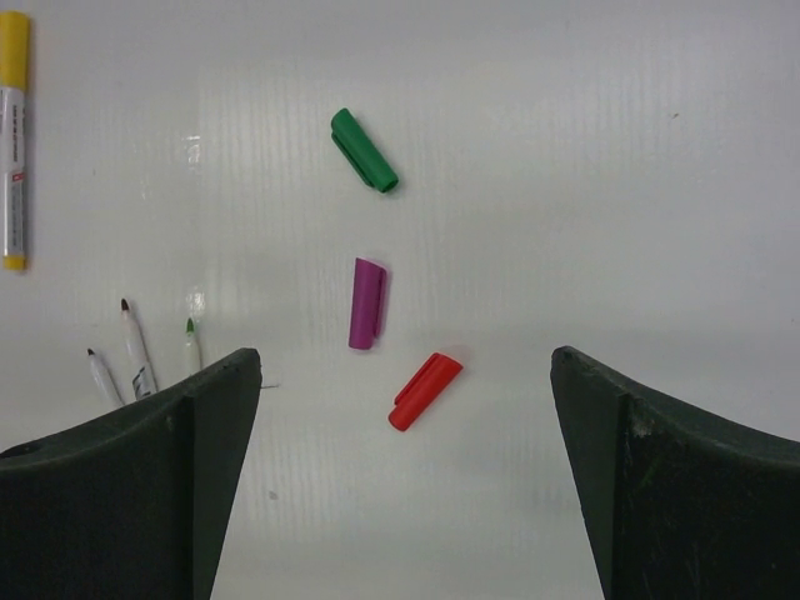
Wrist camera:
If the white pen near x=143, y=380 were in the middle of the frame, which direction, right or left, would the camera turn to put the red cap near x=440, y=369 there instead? right
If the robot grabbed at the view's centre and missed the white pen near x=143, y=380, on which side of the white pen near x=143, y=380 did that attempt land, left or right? right
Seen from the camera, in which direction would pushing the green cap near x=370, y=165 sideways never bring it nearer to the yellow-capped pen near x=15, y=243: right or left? right
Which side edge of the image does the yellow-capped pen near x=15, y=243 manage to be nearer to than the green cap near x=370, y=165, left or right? left
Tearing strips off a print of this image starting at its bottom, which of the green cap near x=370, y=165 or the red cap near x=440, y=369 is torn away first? the red cap
